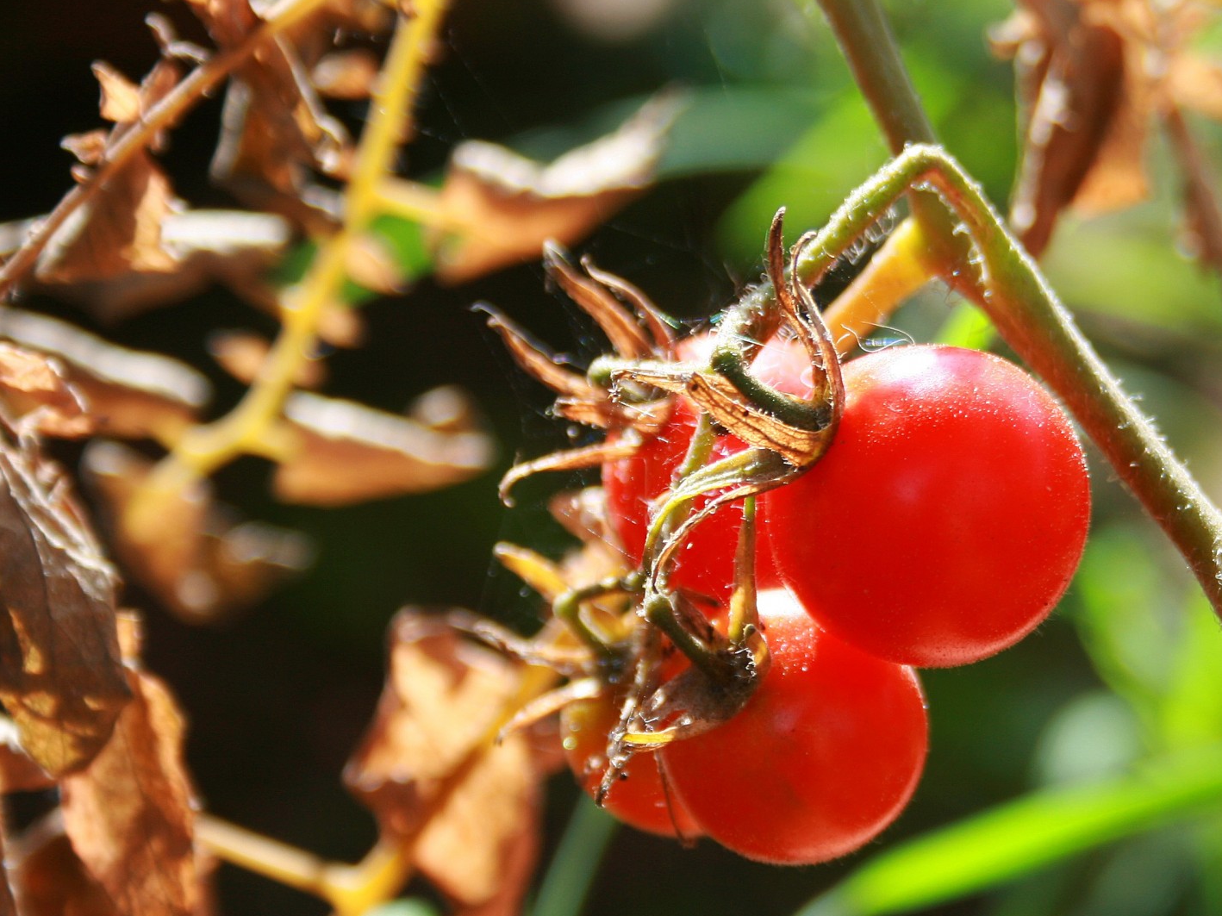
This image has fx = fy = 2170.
**what depth is the tomato cluster @ (852, 593) at
(A) 24cm
(B) 17cm**
(B)

**what depth is the surface at (988, 470) at
(A) 36cm
(B) 76cm
(C) 17cm
(D) 8cm**
(C)

**what depth is the ripe tomato @ (937, 508) at
(A) 4cm
(B) 17cm
(C) 34cm
(D) 8cm**
(B)

**what depth is the surface at (1052, 130) at
(A) 8cm
(B) 13cm
(C) 23cm**
(C)

**what depth is the surface at (925, 531) at
(A) 17cm
(B) 9cm**
(A)

**what depth is the surface at (933, 419) at
(A) 29cm
(B) 17cm**
(B)

**The ripe tomato @ (937, 508) is how far from the tomato cluster @ (852, 593)?
(A) 5cm
(B) 3cm
(C) 2cm
(D) 1cm**
(D)

